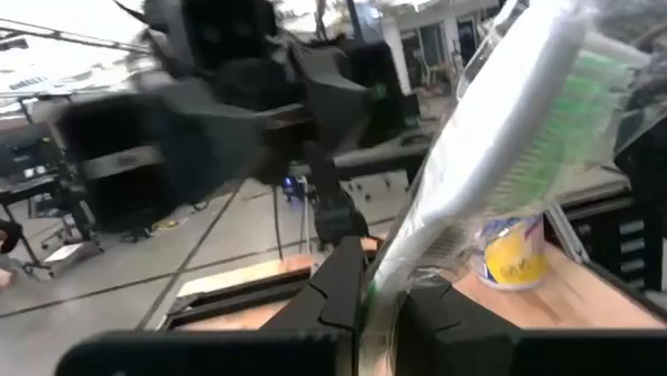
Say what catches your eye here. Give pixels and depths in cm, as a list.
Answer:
- wrapped green toothbrush (511, 154): 7.1 cm

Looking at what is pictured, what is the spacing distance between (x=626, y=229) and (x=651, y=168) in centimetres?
14.0

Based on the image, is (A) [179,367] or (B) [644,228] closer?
(A) [179,367]

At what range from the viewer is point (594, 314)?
1.860 ft

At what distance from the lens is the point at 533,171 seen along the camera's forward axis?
75mm

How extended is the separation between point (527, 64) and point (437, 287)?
4.6 centimetres

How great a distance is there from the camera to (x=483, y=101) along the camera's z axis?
0.240ft

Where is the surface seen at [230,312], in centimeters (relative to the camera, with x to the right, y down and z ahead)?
(-24.4, 29.4, 85.2)

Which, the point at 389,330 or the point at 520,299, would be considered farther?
the point at 520,299

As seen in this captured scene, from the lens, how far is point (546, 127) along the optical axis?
0.070 m

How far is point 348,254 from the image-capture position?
0.093 meters

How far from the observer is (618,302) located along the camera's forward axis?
22.74 inches

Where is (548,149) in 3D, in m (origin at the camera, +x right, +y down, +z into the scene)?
(0.044, -0.008, 0.073)

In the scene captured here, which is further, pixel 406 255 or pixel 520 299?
pixel 520 299

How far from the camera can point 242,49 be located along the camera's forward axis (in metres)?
0.207

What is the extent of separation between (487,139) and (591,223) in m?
0.917

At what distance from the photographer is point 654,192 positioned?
0.770 m

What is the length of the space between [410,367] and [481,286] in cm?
70.4
